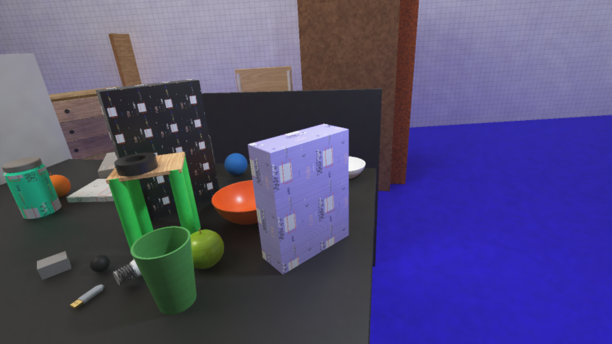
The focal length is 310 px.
1. Which one is less deep in the scene, the jar at (x=31, y=188) or pixel (x=543, y=241)?
the jar at (x=31, y=188)
2. Which one is less deep in the scene, the box at (x=162, y=132) or the ball at (x=235, y=164)?
the box
3. Which one is less deep in the scene, the cup at (x=167, y=269) or pixel (x=147, y=197)?
the cup at (x=167, y=269)
4. Which one is less deep in the scene, pixel (x=472, y=264) or pixel (x=508, y=209)?
pixel (x=472, y=264)
5. Which one is less deep in the scene, pixel (x=209, y=195) or pixel (x=332, y=206)?
pixel (x=332, y=206)
